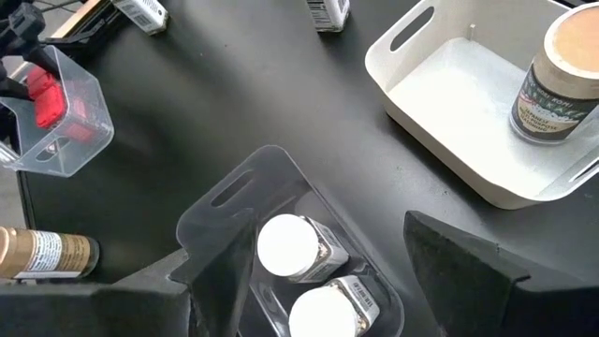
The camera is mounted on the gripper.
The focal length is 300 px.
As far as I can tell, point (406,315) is 10.9 inches from the camera.
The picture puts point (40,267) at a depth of 14.2 inches.
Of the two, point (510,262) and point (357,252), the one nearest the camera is point (510,262).
